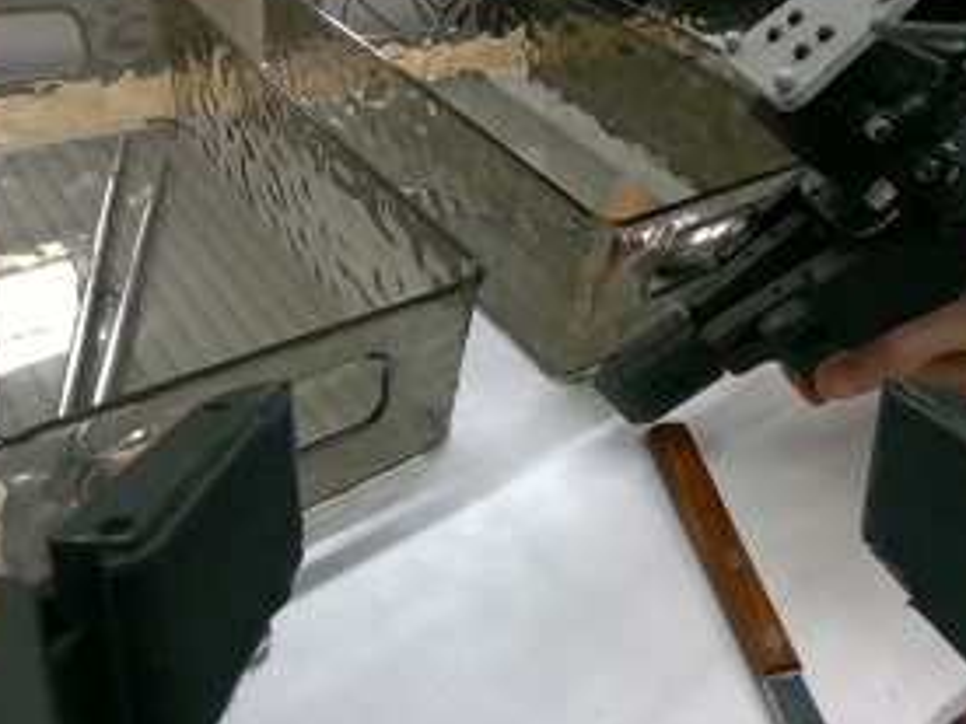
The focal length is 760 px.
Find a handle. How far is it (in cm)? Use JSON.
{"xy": [750, 606], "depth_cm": 23.6}
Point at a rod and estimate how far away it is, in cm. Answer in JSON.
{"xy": [110, 194], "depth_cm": 34.2}
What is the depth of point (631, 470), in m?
0.280
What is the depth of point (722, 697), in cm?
22.2
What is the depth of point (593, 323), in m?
0.292
